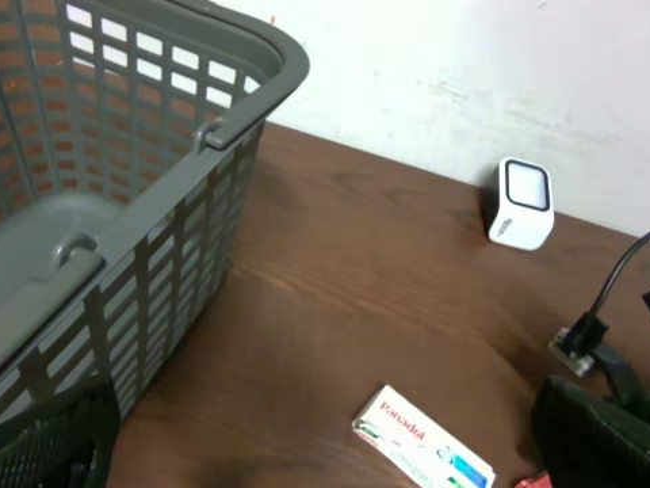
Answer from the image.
Estimate how far the spot at pixel 522,361 lies from the spot at pixel 561,152 in the physical scene.
[A] 1.618 meters
[B] 0.174 meters
[C] 0.769 meters
[D] 0.366 meters
[D] 0.366 meters
Is the spot at pixel 561,152 or the spot at pixel 522,361 the nearer one?
[A] the spot at pixel 561,152
[B] the spot at pixel 522,361
[B] the spot at pixel 522,361
does the camera sit more than 0.3 meters from the spot at pixel 461,269
[A] No
[B] Yes
[B] Yes
